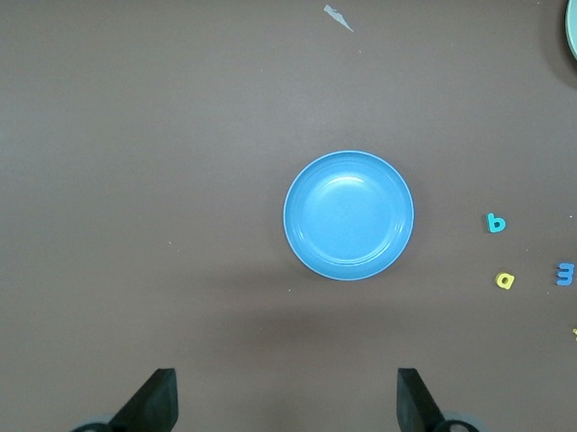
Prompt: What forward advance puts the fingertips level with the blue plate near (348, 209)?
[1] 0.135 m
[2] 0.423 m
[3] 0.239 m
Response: 2

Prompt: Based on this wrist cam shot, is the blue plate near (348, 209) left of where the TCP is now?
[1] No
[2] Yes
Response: 1

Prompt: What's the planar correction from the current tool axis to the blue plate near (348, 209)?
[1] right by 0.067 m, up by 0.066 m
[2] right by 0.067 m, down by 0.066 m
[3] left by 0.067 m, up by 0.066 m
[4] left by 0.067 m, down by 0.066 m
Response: 1

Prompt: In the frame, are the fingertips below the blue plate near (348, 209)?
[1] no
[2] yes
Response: 2

